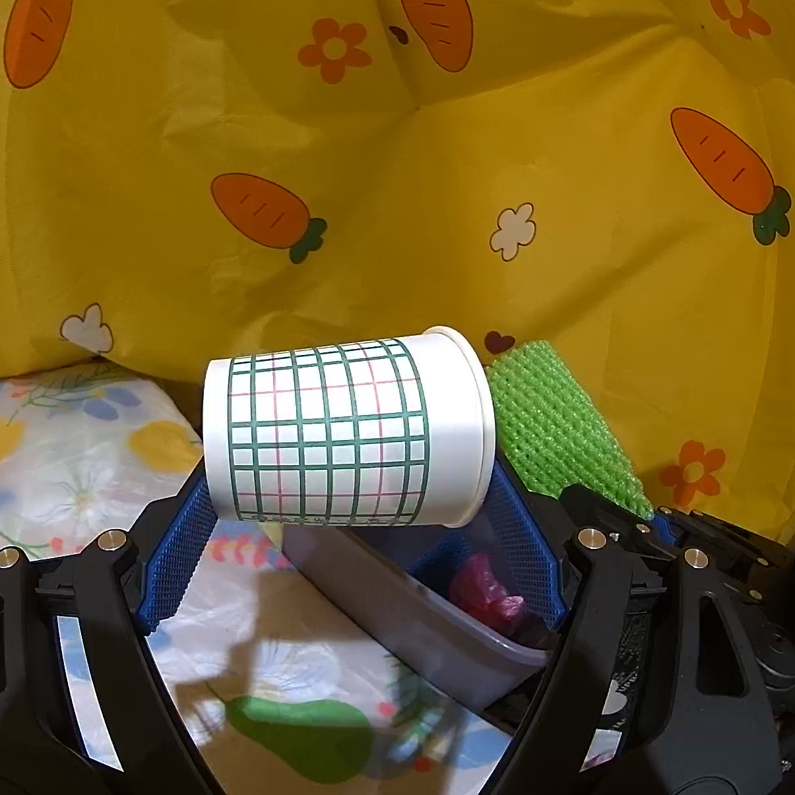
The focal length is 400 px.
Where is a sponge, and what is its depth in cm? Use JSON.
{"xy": [553, 436], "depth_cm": 17.4}
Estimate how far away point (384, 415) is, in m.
0.102
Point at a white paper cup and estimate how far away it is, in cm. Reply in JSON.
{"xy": [381, 430], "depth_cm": 10.0}
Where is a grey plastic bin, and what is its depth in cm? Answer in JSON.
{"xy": [461, 656], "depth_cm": 16.8}
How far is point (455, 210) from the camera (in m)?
0.467
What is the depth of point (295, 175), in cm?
44.9
